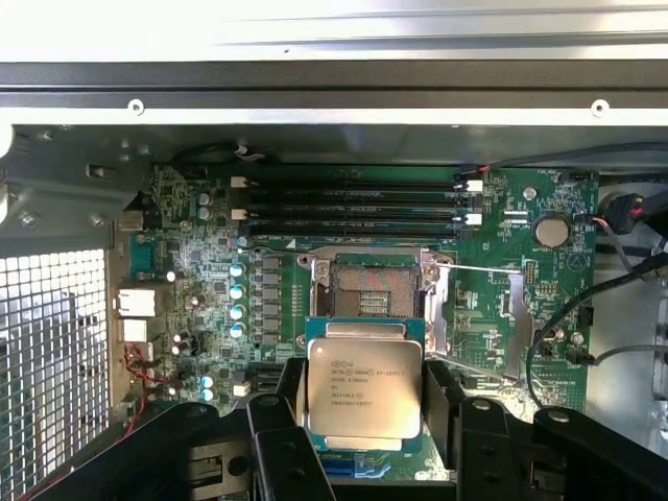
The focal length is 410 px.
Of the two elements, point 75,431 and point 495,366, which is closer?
point 75,431

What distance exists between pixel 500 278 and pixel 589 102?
0.562 ft

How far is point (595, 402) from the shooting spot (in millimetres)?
290

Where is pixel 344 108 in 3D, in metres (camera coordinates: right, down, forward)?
(0.003, -0.044, 0.122)

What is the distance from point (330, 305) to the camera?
10.92 inches

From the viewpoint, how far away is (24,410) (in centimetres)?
18.5

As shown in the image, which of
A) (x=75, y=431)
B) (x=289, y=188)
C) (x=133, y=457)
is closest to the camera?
(x=133, y=457)

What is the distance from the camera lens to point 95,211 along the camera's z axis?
0.209 metres

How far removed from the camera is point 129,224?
262 mm

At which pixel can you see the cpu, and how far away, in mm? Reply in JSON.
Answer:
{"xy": [363, 381], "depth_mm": 140}

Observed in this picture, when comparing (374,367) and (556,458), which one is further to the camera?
(374,367)

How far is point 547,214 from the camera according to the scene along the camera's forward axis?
266mm

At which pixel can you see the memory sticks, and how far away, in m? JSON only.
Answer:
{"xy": [355, 204], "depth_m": 0.274}

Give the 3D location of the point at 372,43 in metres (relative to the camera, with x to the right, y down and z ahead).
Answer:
(0.027, -0.148, 0.286)

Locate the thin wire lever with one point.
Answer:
(480, 270)

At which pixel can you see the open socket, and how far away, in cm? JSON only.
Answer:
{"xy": [368, 292], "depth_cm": 27.4}

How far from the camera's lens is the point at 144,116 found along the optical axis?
127 mm

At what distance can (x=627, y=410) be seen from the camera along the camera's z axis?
0.290 meters

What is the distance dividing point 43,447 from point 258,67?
0.205m

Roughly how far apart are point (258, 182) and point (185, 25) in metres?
0.137

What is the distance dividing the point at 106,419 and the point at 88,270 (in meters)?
0.095

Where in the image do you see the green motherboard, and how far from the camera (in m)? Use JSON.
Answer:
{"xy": [193, 244], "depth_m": 0.287}
